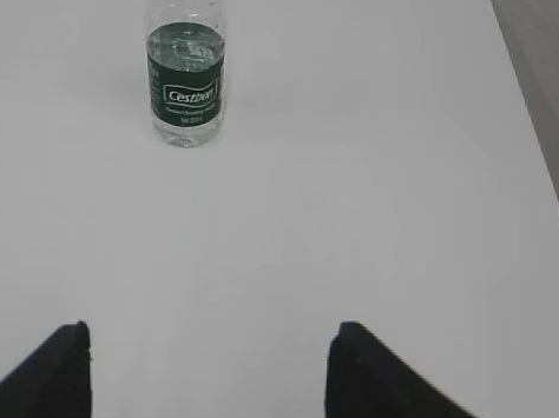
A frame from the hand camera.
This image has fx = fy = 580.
- Does the extended centerline of the gripper come within 0.8 inches of the bottle?
- Nope.
- how far in front of the tool tip is the bottle, along the approach
Answer in inches.
- Around 12.6 inches.
